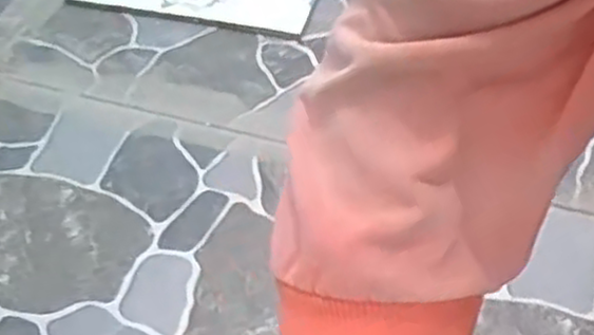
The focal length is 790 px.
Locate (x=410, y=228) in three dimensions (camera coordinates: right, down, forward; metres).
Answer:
(0.039, 0.021, 0.272)

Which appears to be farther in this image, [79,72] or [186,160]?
[79,72]

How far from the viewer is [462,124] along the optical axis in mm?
265

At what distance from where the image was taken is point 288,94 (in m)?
0.686

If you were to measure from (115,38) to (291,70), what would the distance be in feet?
0.539

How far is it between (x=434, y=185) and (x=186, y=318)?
0.325m

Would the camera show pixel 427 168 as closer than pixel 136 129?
Yes

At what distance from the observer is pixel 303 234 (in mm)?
294

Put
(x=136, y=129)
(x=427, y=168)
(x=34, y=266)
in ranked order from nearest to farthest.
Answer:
1. (x=427, y=168)
2. (x=34, y=266)
3. (x=136, y=129)

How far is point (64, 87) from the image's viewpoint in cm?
69.6

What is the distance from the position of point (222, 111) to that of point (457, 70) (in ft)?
1.427

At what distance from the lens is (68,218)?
609mm

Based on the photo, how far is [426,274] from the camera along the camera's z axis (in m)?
0.277

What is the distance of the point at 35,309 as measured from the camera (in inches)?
22.28

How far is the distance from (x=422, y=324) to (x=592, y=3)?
0.125 metres

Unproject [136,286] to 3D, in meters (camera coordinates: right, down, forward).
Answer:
(-0.115, 0.086, 0.572)

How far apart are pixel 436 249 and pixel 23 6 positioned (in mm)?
599

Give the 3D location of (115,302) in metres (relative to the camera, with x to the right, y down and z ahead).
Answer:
(-0.128, 0.095, 0.563)

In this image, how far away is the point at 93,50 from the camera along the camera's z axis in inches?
28.36

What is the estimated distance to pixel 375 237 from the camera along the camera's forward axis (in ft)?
0.890

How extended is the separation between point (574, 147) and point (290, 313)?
0.388ft

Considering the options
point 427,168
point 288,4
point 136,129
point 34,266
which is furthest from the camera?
point 288,4

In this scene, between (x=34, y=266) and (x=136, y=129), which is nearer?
(x=34, y=266)
